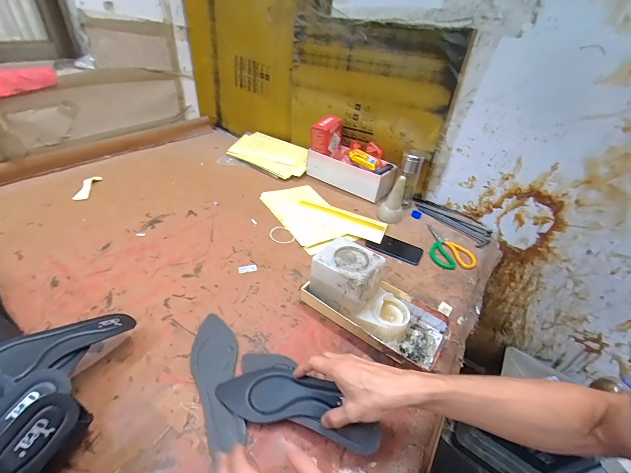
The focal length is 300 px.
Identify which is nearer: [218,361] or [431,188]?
[218,361]

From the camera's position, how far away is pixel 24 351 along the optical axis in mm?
400

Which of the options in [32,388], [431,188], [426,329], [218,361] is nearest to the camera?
[32,388]

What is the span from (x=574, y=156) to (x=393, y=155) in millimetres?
474

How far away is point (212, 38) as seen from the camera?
115.7 cm

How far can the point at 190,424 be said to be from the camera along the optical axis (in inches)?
17.10

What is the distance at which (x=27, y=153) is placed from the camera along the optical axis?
898mm

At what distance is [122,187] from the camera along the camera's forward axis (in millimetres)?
940

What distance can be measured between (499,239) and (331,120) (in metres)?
0.671

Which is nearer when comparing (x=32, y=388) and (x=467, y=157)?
(x=32, y=388)

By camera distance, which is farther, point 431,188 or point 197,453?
point 431,188

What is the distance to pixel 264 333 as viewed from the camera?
0.564 m

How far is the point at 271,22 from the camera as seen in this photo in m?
1.004

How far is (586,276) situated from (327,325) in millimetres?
812

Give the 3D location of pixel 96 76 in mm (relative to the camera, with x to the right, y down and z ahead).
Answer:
(-712, -520, 977)

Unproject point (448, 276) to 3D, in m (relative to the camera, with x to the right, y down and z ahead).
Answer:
(0.330, 0.100, 0.748)

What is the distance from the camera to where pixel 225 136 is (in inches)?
53.99

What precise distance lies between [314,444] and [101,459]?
0.279 metres

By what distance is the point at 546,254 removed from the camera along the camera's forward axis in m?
0.897

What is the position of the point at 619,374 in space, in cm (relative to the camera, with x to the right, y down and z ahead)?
(95.9, 43.7, 94.8)

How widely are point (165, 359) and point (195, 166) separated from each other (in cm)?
77.4

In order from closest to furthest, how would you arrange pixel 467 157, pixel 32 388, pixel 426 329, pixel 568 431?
pixel 32 388
pixel 568 431
pixel 426 329
pixel 467 157

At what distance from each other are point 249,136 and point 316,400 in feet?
3.625
